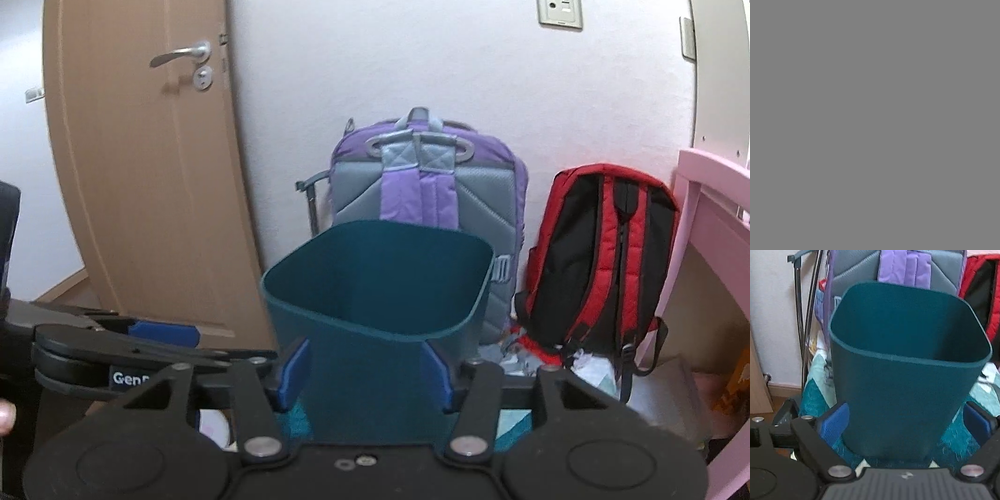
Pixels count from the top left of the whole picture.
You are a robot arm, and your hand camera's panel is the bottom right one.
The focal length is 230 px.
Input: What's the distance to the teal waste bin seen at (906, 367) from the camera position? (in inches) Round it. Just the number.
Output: 10
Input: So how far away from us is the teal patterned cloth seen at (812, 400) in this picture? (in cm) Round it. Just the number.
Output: 50
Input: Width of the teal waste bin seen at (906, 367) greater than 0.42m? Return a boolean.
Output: false
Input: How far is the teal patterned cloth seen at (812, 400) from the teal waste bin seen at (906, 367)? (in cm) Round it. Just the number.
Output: 36
